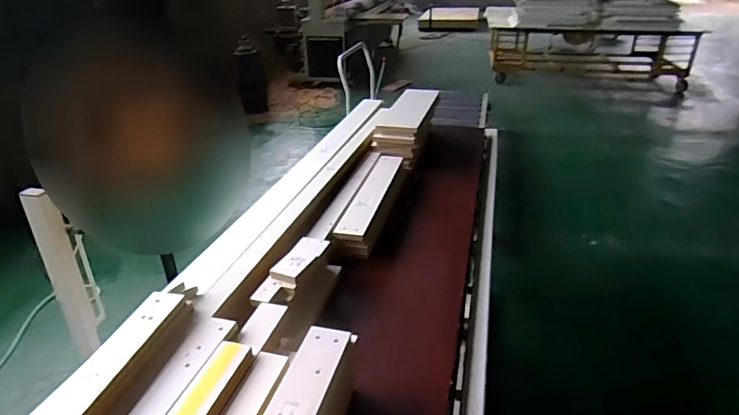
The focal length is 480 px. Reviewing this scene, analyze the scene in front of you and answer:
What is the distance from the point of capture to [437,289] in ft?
3.449

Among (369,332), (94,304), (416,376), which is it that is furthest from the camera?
(94,304)

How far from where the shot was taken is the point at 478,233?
1382 millimetres

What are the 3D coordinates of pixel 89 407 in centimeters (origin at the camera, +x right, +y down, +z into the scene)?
(-39.0, 27.9, 67.2)

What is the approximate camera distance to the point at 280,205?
1275mm

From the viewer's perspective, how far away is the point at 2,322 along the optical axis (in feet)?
7.079

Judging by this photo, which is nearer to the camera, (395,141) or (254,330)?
(254,330)

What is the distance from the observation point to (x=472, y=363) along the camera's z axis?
950mm

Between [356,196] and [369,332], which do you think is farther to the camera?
[356,196]

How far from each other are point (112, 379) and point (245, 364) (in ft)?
0.639

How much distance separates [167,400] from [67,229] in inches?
22.58

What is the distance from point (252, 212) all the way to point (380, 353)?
553mm

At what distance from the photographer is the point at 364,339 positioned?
3.031ft

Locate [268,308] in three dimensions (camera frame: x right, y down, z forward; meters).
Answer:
(-0.192, 0.194, 0.923)

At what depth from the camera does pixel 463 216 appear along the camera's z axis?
1.332m

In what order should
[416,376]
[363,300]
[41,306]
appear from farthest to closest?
1. [41,306]
2. [363,300]
3. [416,376]

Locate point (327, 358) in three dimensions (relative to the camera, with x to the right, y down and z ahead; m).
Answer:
(-0.067, 0.237, 0.756)

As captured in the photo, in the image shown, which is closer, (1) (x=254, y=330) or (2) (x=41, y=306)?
(1) (x=254, y=330)

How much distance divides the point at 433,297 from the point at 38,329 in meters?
1.916

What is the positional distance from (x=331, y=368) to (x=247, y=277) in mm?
338

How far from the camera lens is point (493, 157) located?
183.3cm

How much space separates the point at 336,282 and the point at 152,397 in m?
0.480

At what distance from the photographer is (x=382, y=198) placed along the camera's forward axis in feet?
4.423
